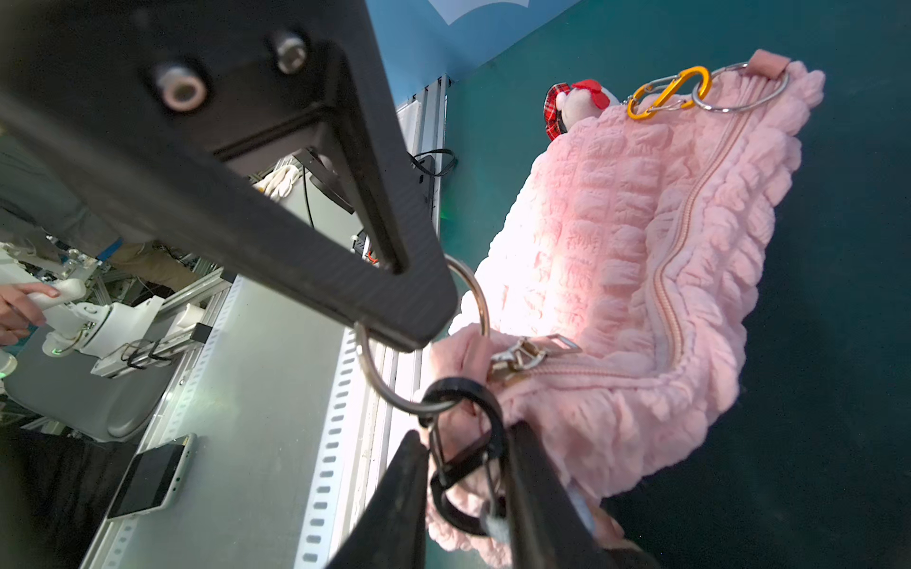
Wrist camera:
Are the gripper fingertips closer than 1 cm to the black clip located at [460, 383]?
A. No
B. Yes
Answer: A. No
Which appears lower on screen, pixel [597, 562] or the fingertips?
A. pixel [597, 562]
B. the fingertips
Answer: A. pixel [597, 562]
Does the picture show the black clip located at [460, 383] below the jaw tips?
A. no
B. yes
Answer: A. no
